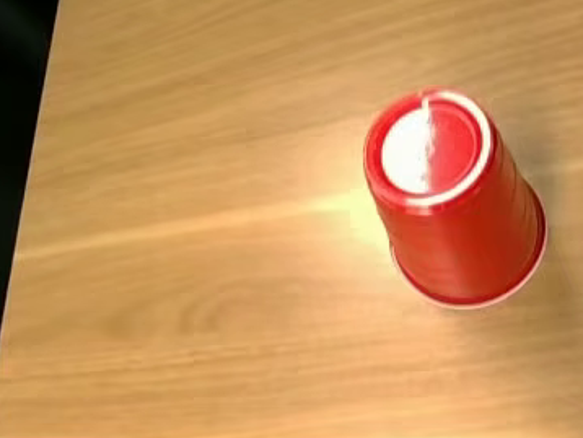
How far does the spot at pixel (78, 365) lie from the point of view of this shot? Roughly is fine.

Roughly 47 cm

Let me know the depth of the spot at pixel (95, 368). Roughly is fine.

Roughly 47 cm

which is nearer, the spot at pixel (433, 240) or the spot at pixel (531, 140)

The spot at pixel (433, 240)

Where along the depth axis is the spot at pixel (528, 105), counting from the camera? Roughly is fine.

Roughly 41 cm

